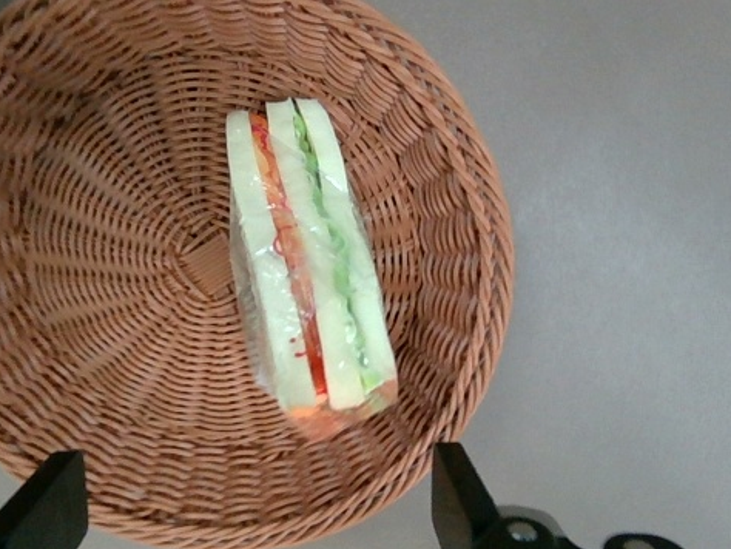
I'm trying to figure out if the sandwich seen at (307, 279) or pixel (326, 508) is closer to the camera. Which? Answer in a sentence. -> The sandwich seen at (307, 279) sits closer.
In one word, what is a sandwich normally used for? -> Eating
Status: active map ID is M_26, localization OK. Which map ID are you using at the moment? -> Map M_26
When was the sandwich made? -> I can't tell from the photo when it was made.
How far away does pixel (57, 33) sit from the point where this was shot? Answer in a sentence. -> It's 25.8 cm away.
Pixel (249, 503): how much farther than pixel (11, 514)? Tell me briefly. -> Approximately 21.1 cm.
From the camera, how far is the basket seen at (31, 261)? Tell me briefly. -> 31.9 cm or so.
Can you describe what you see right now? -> A wrapped sandwich lies in a round woven basket on a plain grey surface, with my black gripper fingers at the bottom edge of the view.
